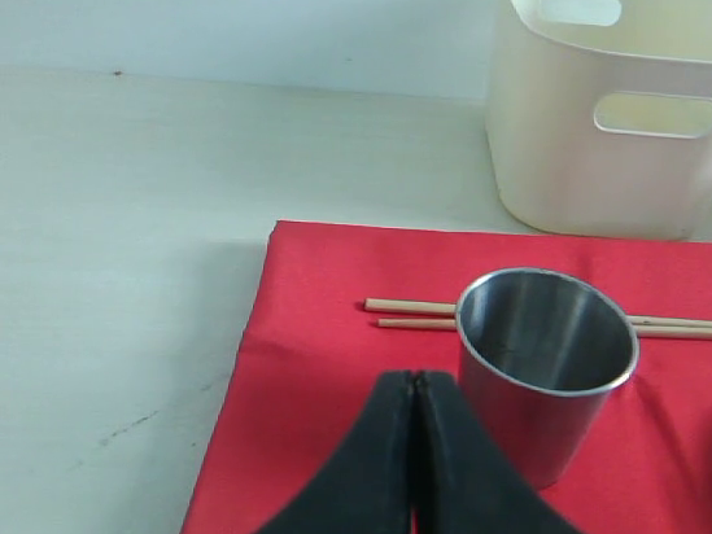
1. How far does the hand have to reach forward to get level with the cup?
It's 17 cm.
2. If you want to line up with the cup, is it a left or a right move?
The answer is right.
